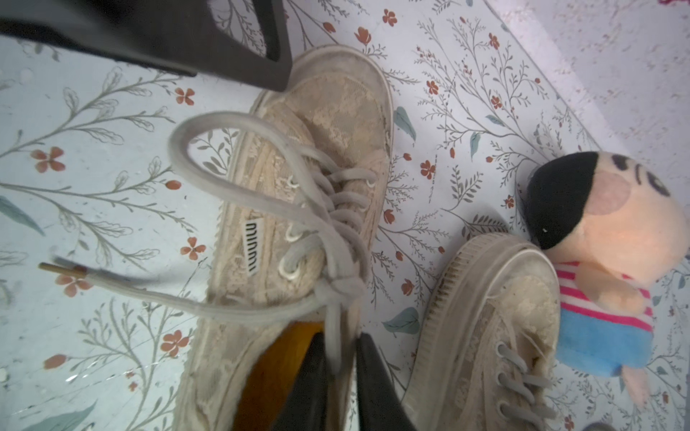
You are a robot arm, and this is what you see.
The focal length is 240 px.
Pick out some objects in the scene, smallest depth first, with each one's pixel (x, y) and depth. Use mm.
- beige lace-up shoe: [484, 362], 153 mm
- plush doll: [609, 228], 177 mm

